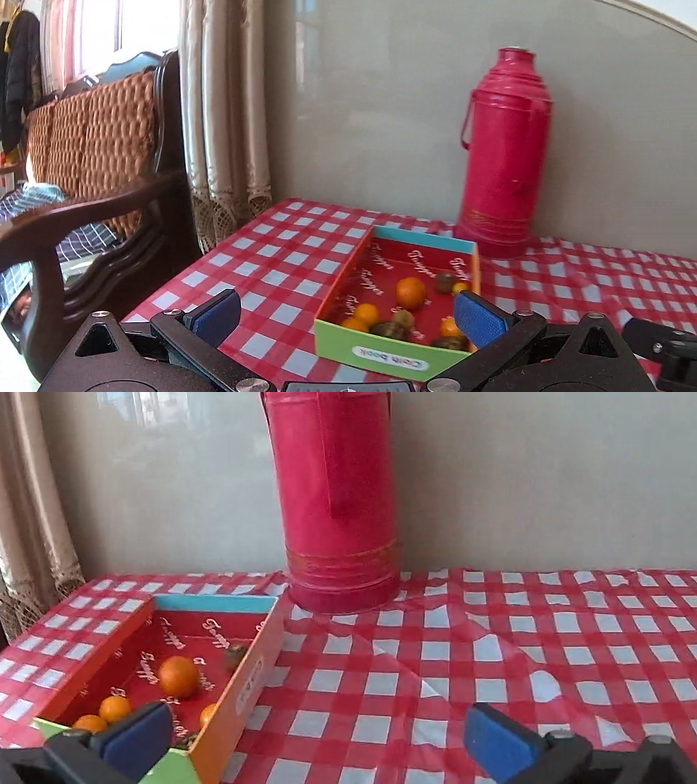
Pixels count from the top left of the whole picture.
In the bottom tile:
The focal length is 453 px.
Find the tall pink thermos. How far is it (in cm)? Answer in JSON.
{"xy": [334, 461], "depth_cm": 44.2}
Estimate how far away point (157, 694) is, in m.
0.432
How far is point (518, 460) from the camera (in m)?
0.548
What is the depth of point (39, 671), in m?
0.482
